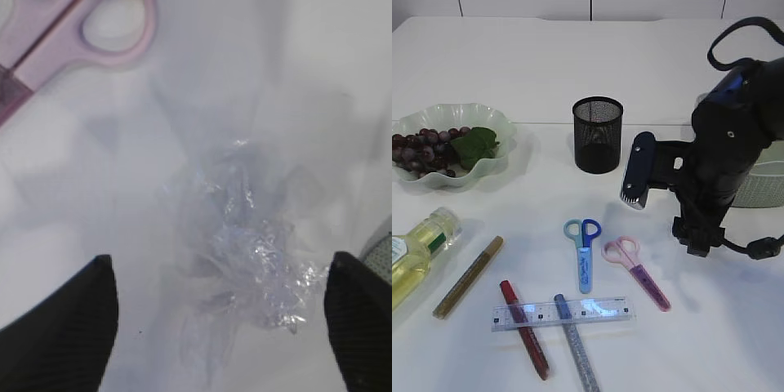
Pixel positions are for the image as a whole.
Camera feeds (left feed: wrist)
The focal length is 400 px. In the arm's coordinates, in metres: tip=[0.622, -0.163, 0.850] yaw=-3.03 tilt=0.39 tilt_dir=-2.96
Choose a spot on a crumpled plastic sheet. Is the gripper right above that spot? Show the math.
Crumpled plastic sheet: at (242, 244)
Where the gripper would land: (166, 192)
Gap right in the picture ≈ 0.034 m
Gap up in the picture ≈ -0.032 m
Picture right, in the arm's axes = (cos(yaw), sin(yaw)) = (cos(-3.03), sin(-3.03)) = (-0.994, -0.111)
Picture up, in the arm's axes = (-sin(yaw), cos(yaw)) = (0.111, -0.994)
Move = gap right × picture right + gap up × picture up = 0.034 × (-0.994, -0.111) + (-0.032) × (0.111, -0.994) = (-0.037, 0.028) m
New position = tip + move = (0.622, -0.163) + (-0.037, 0.028) = (0.585, -0.135) m
Distance to move = √((-0.037)² + 0.028²) = 0.046 m
Lined up (within 0.02 m)? 0.046 ≥ 0.02, so no
